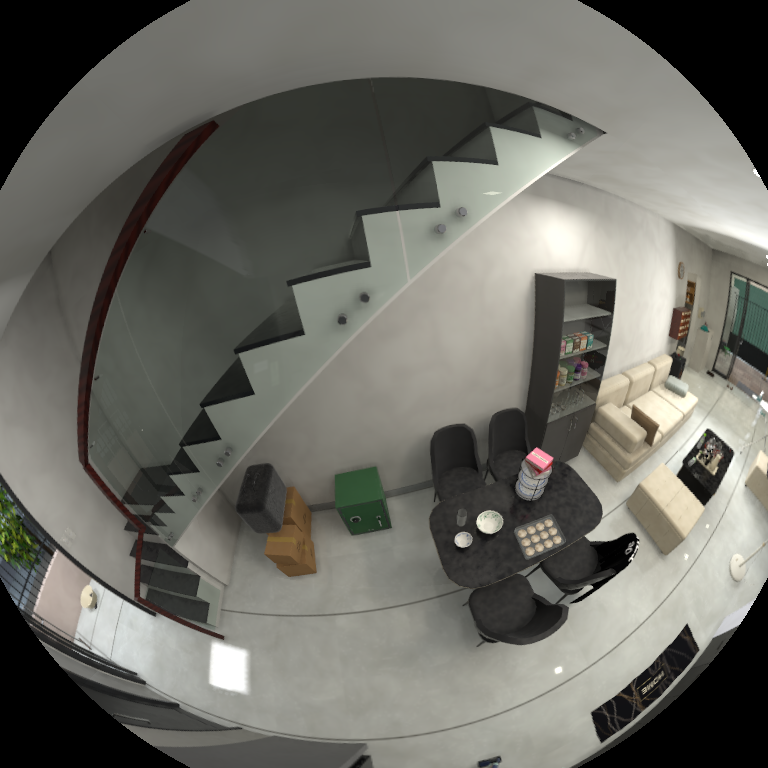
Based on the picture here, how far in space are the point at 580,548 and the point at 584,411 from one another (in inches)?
55.17

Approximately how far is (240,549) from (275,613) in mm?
909

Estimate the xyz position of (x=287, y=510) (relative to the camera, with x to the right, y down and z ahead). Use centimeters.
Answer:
(-89.3, 117.1, 208.8)

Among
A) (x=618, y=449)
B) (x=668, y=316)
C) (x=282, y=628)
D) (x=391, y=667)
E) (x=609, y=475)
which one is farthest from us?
(x=668, y=316)

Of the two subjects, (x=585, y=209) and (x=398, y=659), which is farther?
(x=585, y=209)

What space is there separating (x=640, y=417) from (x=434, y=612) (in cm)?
281.8

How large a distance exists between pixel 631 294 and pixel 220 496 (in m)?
5.357

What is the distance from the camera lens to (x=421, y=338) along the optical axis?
6.193ft

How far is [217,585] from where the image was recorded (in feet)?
5.410

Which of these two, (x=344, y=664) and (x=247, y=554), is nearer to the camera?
(x=344, y=664)

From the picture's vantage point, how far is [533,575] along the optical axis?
5.021 ft

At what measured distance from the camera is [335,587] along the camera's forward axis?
179.7cm

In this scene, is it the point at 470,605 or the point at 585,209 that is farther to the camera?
the point at 585,209

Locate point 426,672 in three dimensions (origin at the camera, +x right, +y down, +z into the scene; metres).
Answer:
(0.312, 2.118, 1.022)

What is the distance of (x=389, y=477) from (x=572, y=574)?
193.2cm

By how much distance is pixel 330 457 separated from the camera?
2.287m

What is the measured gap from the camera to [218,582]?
5.535 feet

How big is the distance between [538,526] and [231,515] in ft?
9.923

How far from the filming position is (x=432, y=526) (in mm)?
1535

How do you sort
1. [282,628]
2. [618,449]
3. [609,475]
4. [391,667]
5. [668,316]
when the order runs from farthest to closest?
1. [668,316]
2. [609,475]
3. [618,449]
4. [282,628]
5. [391,667]

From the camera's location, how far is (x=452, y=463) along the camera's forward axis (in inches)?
89.02

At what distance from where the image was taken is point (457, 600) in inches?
60.58

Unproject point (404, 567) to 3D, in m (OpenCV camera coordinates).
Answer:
(0.183, 1.642, 1.912)
